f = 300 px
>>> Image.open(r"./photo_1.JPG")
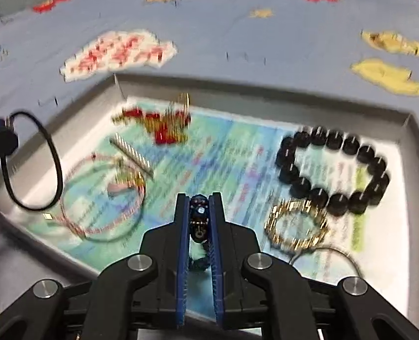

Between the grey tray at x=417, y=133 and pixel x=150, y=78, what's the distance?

24.7 cm

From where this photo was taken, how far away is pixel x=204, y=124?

27.2 cm

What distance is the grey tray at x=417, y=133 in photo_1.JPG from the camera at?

19.5 cm

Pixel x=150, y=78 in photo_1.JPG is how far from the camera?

28.6 cm

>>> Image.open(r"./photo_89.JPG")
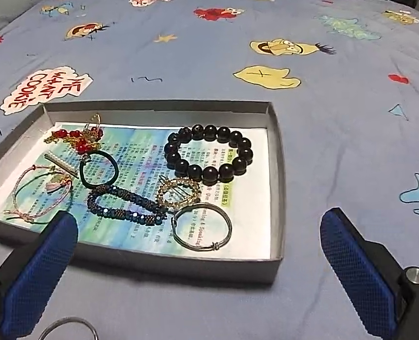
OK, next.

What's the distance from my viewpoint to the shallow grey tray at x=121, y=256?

19.6 cm

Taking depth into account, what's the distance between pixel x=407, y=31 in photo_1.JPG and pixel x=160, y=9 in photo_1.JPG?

47.7 cm

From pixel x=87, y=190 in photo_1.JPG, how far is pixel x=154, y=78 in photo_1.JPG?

13.0 cm

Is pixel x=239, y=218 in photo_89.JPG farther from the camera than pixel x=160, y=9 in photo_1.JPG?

no

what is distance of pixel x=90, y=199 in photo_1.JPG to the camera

21.6 cm

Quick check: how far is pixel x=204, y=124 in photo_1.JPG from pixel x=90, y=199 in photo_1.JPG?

12.0 cm

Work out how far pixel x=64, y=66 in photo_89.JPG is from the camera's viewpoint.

50.4 cm

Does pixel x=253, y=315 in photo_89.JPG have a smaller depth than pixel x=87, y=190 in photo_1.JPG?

yes

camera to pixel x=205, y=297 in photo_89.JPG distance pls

19.7 cm

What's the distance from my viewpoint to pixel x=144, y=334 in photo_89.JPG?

17.7 cm

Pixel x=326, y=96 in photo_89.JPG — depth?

38.5 cm

